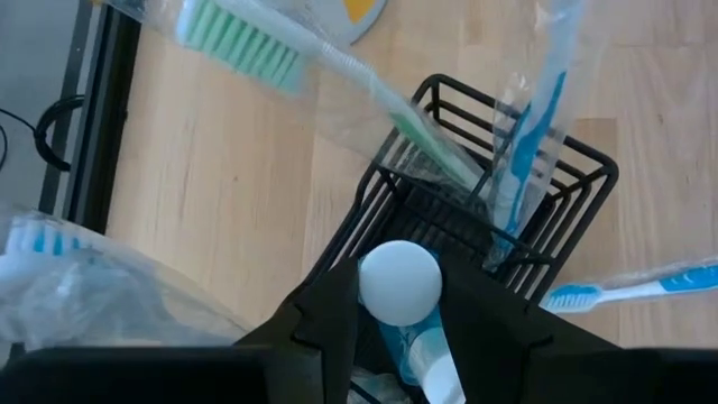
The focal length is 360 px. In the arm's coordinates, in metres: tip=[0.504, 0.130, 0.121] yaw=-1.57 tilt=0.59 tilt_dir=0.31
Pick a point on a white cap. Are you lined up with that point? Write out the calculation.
White cap: at (399, 278)
Going straight down, the gripper lands at: (395, 269)
Offset right in the picture: about 0.003 m
Offset up in the picture: about -0.003 m
Picture right, in the arm's axes = (cos(yaw), sin(yaw)) = (cos(-1.57), sin(-1.57)) = (0.001, -1.000)
Picture up, in the arm's axes = (-sin(yaw), cos(yaw)) = (1.000, 0.001)
Move = offset right * picture right + offset up * picture up = 0.003 * (0.001, -1.000) + (-0.003) * (1.000, 0.001) = (-0.003, -0.003) m
New position = tip + move = (0.504, 0.130) + (-0.003, -0.003) = (0.501, 0.127) m
Distance to move = sqrt((-0.003)^2 + (-0.003)^2) = 0.004 m
Lined up (within 0.02 m)? 0.004 < 0.02, so yes
